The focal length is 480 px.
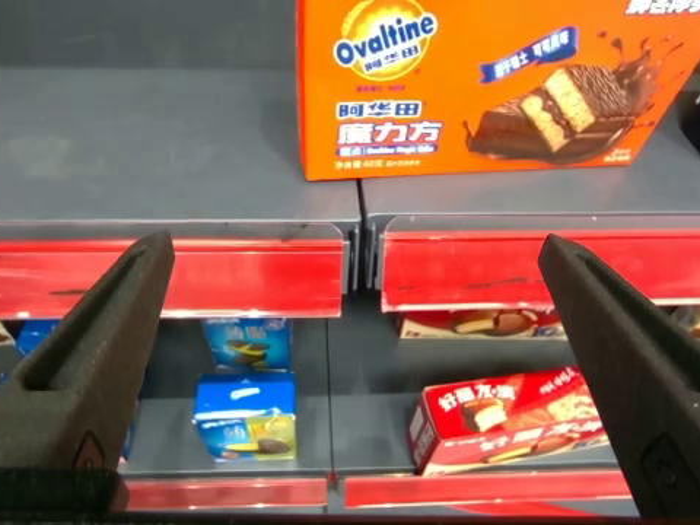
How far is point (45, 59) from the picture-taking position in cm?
30.3

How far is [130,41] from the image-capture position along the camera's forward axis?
12.59 inches

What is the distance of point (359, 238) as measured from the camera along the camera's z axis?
23.2cm

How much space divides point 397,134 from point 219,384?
327 millimetres

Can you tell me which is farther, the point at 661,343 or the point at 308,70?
the point at 308,70

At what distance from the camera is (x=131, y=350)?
9.2 cm

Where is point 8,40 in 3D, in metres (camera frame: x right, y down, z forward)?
(-0.237, -0.155, 0.316)

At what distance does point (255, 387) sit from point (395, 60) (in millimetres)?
348

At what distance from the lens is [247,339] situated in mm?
543

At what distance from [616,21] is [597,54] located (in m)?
0.014

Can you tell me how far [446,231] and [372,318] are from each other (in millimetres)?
432

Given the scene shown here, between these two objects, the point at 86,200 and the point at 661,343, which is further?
the point at 86,200

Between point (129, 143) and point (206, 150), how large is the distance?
44 millimetres

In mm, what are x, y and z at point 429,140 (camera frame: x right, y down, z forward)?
(38, -59, 231)

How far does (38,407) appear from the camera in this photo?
0.069 meters

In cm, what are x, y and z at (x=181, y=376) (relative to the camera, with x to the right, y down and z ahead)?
(-21.4, 14.5, 59.3)

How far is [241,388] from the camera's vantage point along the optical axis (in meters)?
0.456

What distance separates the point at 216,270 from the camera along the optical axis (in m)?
0.222

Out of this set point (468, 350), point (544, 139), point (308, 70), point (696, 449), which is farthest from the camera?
point (468, 350)

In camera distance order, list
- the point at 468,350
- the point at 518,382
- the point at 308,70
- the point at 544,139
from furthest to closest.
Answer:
1. the point at 468,350
2. the point at 518,382
3. the point at 544,139
4. the point at 308,70

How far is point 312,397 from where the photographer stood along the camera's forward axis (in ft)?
1.917

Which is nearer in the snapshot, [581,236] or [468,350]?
[581,236]

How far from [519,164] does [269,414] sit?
12.71 inches
